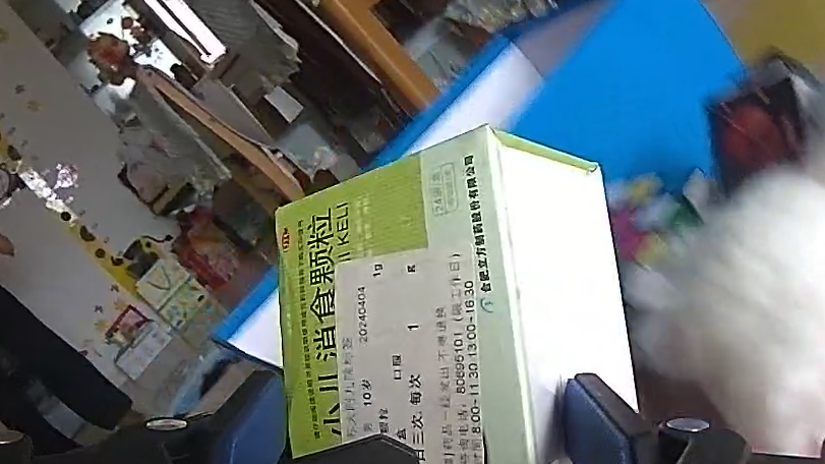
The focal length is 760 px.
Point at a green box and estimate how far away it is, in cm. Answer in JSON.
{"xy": [448, 283], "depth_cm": 13.9}
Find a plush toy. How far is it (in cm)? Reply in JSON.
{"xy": [815, 301], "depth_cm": 16.8}
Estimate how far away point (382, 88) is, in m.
1.91
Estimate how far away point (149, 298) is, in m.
3.73
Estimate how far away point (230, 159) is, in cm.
229.4
